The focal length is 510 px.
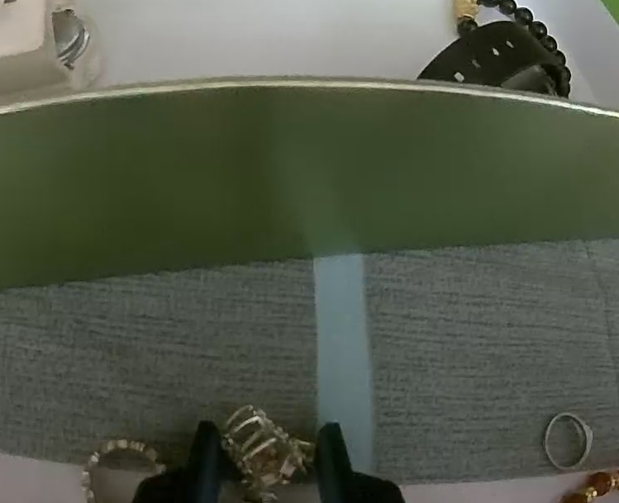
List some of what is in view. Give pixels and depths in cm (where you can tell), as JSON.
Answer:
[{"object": "green box", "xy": [266, 172], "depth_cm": 9.8}, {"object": "ornate ring", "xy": [261, 449]}]

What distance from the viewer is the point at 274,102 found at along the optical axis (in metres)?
0.079

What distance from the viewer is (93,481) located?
0.107 meters

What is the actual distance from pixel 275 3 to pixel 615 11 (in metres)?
0.161

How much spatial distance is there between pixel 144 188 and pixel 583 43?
23.4 cm

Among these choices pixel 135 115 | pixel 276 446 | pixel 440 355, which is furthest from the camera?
pixel 440 355

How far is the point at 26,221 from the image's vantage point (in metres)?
0.094

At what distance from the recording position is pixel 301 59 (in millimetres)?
179

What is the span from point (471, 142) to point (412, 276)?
0.059m

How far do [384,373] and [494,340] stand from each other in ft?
0.129

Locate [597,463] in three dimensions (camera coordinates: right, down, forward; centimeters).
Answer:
(9.8, 6.7, 13.9)

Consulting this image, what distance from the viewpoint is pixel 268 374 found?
12.9 centimetres

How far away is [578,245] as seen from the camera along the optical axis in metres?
0.174

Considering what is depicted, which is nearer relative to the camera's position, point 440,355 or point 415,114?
point 415,114

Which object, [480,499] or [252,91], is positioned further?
[480,499]

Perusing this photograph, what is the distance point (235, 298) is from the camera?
136 millimetres

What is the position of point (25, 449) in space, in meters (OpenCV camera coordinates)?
(-0.071, 0.048, 0.105)

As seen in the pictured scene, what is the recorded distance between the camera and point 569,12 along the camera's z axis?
0.730 ft
